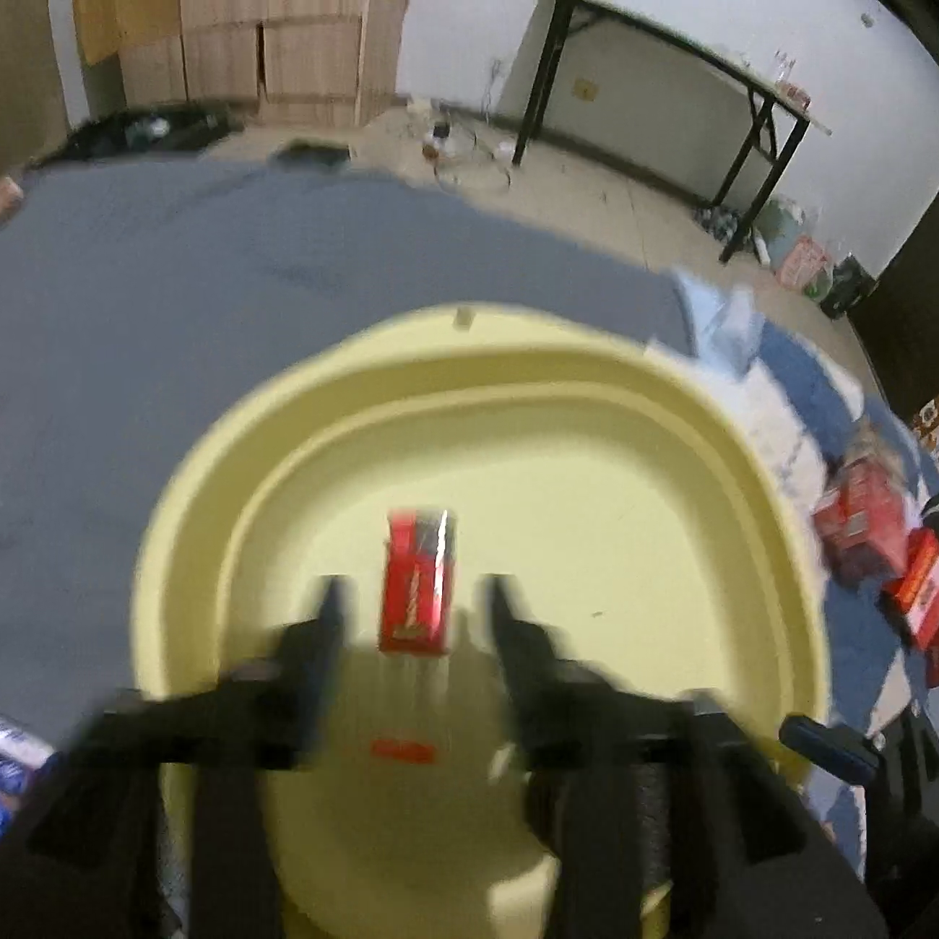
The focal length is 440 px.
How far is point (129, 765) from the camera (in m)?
0.05
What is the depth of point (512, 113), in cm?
121.5
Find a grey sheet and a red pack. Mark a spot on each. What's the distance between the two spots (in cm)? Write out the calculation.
Grey sheet: pixel (141, 295), depth ≈ 18.3 cm
Red pack: pixel (417, 572), depth ≈ 14.4 cm
Gap in the image plane ≈ 18.7 cm
Depth gap = 18.3 - 14.4 = 3.9 cm
Distance = √(gap in the image plane² + depth gap²) = √(18.7² + 3.9²) = 19.1 cm
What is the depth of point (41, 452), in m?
0.15
